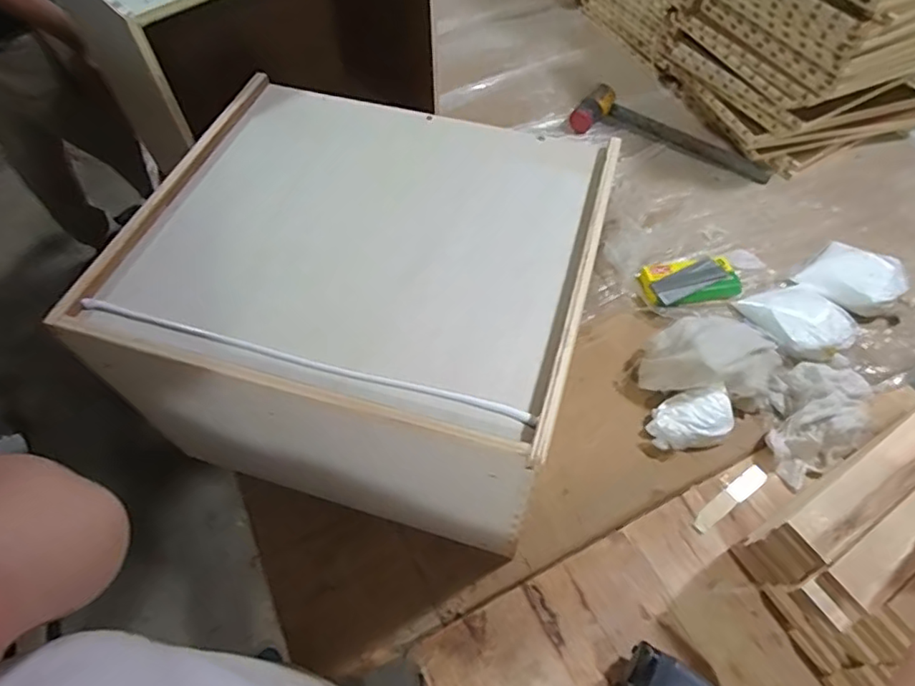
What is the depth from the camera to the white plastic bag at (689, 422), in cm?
65.7
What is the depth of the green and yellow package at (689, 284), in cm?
76.8
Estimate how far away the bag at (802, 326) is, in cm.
72.0
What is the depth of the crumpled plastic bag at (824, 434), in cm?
64.3
